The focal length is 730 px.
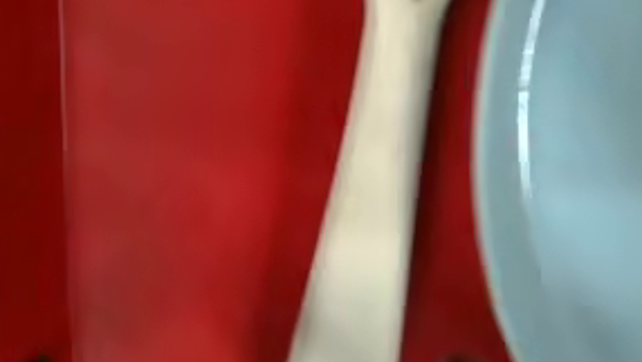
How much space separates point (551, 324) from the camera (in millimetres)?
146

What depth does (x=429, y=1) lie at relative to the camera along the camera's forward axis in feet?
0.405

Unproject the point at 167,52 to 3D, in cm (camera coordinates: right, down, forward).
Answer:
(-2.8, -2.3, 12.9)

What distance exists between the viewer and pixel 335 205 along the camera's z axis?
0.135m

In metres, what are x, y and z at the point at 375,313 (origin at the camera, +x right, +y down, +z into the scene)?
(0.010, 0.024, 0.138)

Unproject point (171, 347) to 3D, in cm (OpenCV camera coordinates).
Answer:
(-3.0, 3.2, 14.3)

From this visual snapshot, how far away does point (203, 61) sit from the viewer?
13.0cm

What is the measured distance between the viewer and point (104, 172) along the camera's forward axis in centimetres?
13.3

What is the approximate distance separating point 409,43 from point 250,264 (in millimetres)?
51

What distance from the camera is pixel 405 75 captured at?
0.127 metres

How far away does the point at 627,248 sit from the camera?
0.476 ft

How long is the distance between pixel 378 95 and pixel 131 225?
5.2 centimetres

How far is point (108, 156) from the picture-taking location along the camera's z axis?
0.435ft

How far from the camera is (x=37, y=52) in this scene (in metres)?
0.124

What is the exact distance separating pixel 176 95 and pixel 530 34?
0.065 meters

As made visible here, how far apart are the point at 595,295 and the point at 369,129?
0.056 metres

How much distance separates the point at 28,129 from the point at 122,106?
17mm

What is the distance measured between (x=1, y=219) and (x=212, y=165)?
0.129 ft
